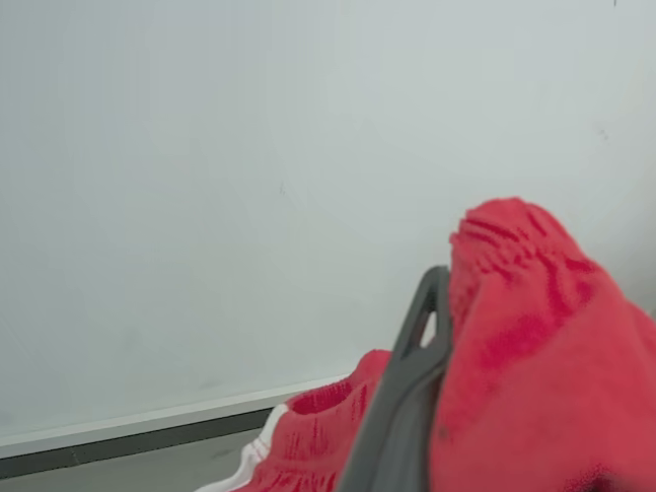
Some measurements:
Say the depth of the spot at x=347, y=191. Measure in m. Just the number.
Answer:
0.621
Quick one: how much further out is the spot at x=65, y=351 than the spot at x=478, y=30? Measure in m. Just the number.
Answer:
0.139
Tell me how far into the scene the spot at x=87, y=27 sits, measured from the camera. Measure in m. Just the number.
Answer:
0.511
Guess how far the spot at x=35, y=304 is from the lens. Measure in m. Just the number.
Answer:
0.644
